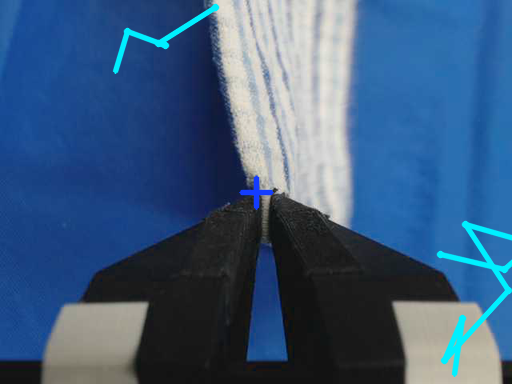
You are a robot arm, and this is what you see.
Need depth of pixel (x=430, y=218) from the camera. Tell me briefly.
0.294 m.
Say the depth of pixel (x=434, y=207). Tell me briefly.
The camera is 0.295 m from pixel (x=434, y=207).
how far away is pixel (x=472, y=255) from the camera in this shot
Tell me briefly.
It's 0.292 m away.
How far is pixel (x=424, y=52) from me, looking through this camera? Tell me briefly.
I'd estimate 0.308 m.
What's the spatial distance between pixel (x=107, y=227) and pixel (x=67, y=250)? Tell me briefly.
That's roughly 0.025 m.
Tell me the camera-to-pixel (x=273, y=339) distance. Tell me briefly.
Pixel (x=273, y=339) sits about 0.280 m away.
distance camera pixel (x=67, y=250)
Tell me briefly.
0.279 m.
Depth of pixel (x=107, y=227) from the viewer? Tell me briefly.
0.283 m.
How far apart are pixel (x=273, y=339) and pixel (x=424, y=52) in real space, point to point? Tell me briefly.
Roughly 0.192 m.
